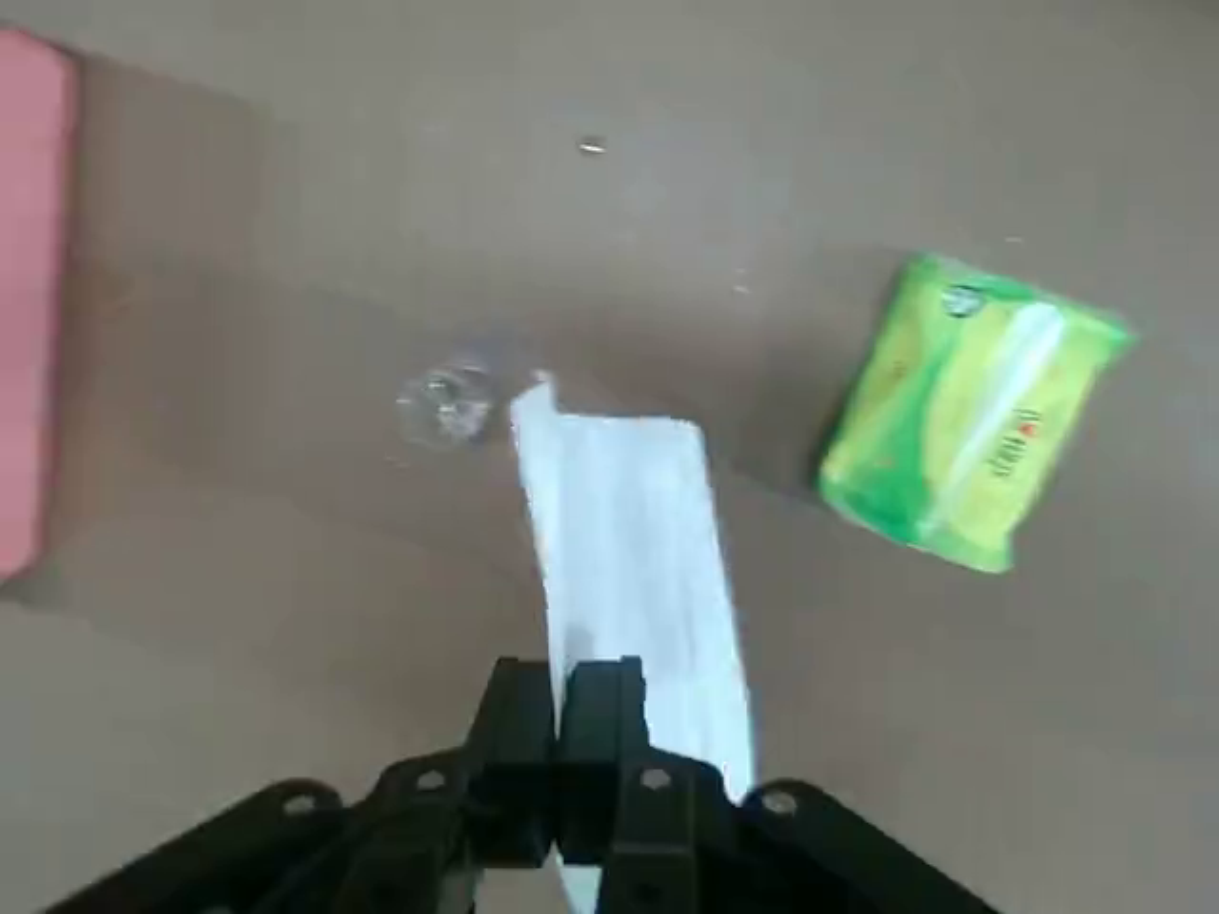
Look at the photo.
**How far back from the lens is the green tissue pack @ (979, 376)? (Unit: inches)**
I'd say 12.7 in.

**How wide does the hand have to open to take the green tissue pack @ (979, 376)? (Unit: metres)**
It measures about 0.095 m.

